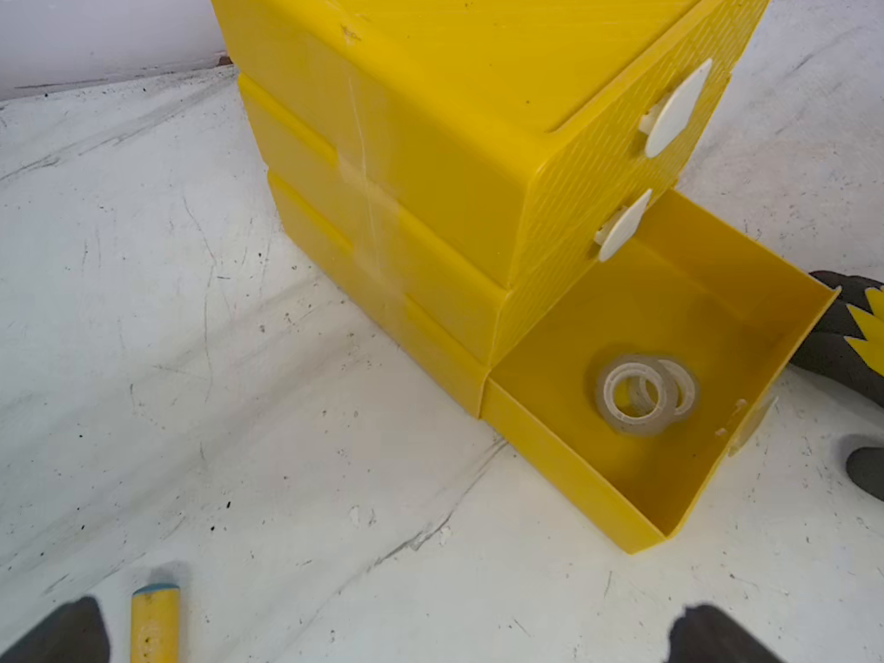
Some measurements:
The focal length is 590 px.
[request] Give the depth of the yellow handle at <156, 605> relative to the camera. Roughly is fine.
[reply] 318 mm
[request] Tell me whether the yellow handle at <156, 605> is left or right of the end effector.
[reply] Left
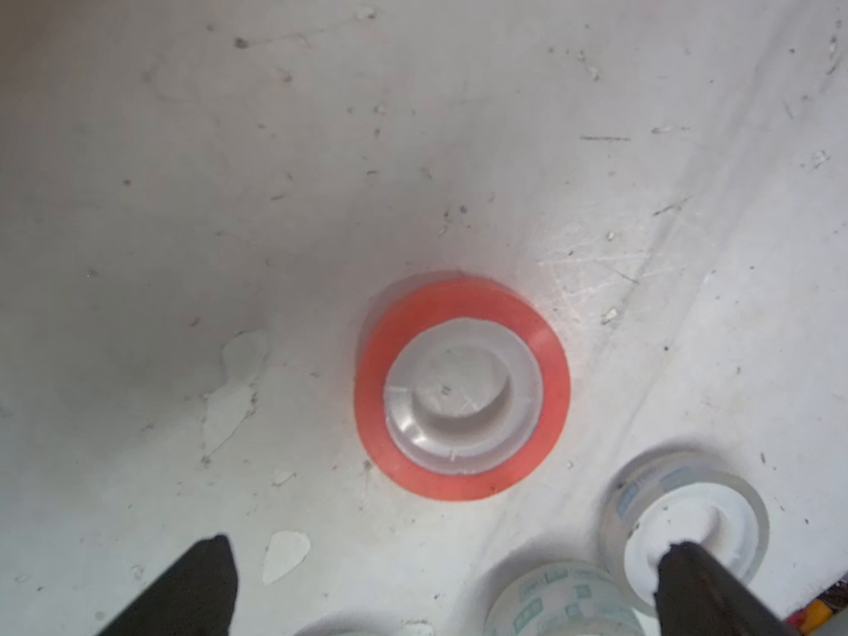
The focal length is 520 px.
[request] Give the depth of the red tape roll at <468, 298> relative to the camera. Roughly is fine.
[reply] 124 mm
